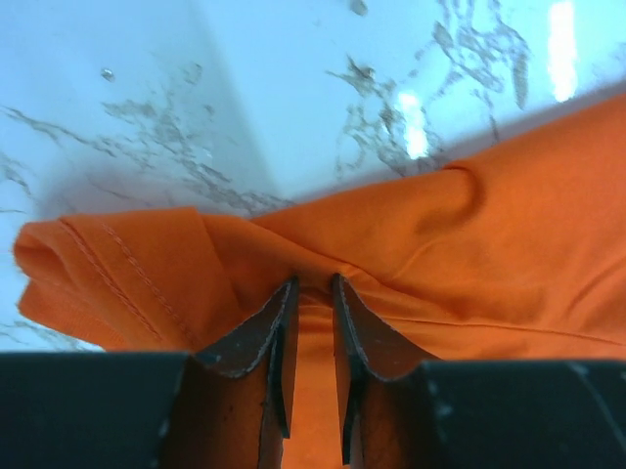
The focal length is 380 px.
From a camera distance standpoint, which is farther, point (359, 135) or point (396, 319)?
point (396, 319)

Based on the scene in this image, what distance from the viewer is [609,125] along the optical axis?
5.26 inches

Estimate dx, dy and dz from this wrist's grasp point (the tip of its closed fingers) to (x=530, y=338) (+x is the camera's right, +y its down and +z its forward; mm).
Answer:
(94, 26, 16)

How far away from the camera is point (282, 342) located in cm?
9.1

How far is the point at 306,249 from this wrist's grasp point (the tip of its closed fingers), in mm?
17

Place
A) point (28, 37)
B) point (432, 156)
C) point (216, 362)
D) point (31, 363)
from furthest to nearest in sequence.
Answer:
point (432, 156) > point (28, 37) > point (216, 362) > point (31, 363)

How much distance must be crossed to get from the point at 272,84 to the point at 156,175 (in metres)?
0.050

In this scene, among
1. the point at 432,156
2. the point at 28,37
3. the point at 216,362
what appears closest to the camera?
the point at 216,362

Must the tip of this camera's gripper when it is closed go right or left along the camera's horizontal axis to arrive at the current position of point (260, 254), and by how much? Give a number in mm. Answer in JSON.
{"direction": "left", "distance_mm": 19}

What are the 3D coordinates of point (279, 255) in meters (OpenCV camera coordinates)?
(-0.014, 0.007, 0.138)

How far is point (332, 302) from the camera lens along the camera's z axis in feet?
0.495

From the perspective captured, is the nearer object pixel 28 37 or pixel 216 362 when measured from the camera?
pixel 216 362

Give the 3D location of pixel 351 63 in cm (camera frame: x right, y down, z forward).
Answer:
(1.1, -5.5, 12.3)

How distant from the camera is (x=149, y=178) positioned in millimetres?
131

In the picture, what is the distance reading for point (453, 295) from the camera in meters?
0.154

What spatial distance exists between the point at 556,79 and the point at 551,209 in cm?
4.6

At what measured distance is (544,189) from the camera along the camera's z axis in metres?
0.140

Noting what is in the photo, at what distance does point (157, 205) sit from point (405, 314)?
0.335 ft

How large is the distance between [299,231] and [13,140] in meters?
0.096

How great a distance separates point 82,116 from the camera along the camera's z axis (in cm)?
12.0

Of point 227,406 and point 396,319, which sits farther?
point 396,319

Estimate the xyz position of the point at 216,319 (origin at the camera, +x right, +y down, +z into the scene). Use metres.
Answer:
(-0.037, 0.030, 0.138)

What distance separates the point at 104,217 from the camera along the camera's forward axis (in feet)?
0.381

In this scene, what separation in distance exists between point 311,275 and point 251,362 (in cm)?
7.3

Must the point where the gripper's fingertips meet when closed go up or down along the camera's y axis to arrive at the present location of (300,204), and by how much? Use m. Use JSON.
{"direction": "up", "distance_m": 0.030}

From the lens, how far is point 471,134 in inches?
5.44

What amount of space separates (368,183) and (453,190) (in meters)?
0.030
